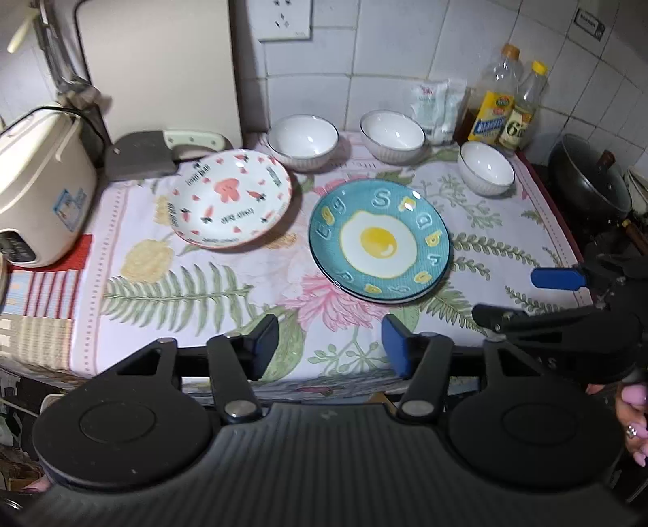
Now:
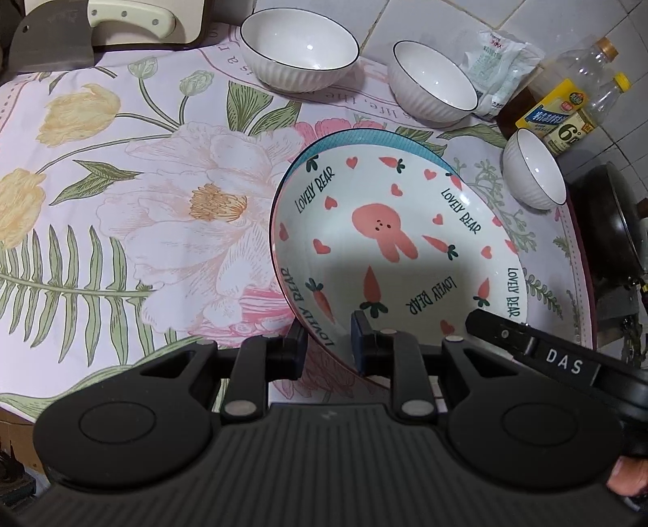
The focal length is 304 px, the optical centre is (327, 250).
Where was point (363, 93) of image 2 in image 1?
[351, 157]
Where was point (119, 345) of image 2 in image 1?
[237, 318]
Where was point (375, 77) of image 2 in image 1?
[357, 143]
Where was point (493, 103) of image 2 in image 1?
[443, 132]
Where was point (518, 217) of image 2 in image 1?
[481, 206]
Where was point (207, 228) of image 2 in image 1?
[277, 252]
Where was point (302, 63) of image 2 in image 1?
[308, 151]
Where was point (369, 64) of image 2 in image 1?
[351, 135]
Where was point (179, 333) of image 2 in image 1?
[270, 305]
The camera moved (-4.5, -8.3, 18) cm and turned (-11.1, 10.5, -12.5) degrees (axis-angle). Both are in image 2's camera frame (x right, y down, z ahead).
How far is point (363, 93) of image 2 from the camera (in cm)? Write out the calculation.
Match in image 1: (351, 157)
Lens distortion: too large to triangulate
Depth by eye: about 31.3 cm
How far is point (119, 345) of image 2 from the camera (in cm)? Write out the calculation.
Match in image 1: (237, 318)
Lens distortion: too large to triangulate
Depth by eye: about 16.6 cm
